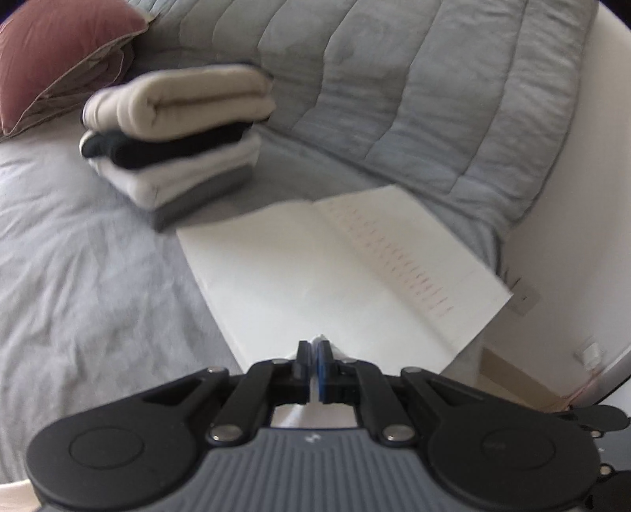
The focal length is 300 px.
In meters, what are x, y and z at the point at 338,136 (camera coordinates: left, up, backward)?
(-0.041, 0.223, -0.425)

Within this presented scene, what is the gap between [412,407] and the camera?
0.077 m

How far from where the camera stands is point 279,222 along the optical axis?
293 millimetres

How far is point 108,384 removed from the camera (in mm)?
151

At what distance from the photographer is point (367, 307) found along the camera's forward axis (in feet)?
0.784

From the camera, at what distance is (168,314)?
20.0cm

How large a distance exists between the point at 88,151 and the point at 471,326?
453mm

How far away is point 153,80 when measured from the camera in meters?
0.172

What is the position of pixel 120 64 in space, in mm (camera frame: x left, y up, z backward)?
(548, 607, -530)

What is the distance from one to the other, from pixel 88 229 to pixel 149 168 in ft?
0.336

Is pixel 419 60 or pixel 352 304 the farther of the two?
pixel 419 60

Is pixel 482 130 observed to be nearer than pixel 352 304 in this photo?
No

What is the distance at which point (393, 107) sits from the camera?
1.278 feet

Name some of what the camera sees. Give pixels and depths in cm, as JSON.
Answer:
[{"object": "white garment", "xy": [289, 282], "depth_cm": 24.2}, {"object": "open notebook", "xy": [335, 272], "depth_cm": 26.0}, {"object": "bed", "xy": [87, 284], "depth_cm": 20.0}]

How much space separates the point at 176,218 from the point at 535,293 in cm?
75.7

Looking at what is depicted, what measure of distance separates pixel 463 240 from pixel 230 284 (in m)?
0.307

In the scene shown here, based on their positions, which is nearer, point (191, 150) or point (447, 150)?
point (191, 150)

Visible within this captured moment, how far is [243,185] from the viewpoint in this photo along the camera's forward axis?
0.352 metres
